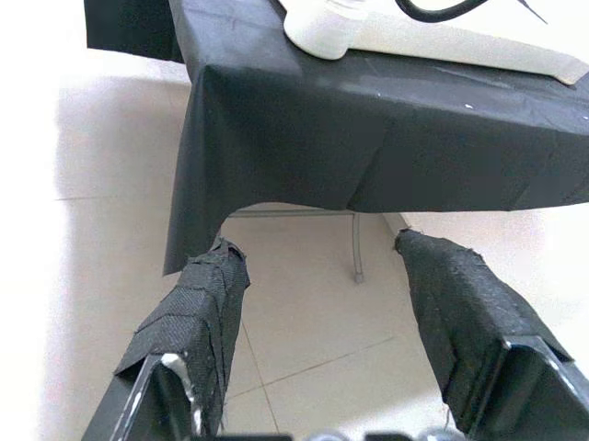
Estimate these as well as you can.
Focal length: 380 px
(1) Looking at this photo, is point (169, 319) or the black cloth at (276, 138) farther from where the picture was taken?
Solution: the black cloth at (276, 138)
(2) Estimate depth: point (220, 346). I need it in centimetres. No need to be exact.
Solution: 8 cm
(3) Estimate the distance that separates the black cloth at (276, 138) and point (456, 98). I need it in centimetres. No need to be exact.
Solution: 20 cm
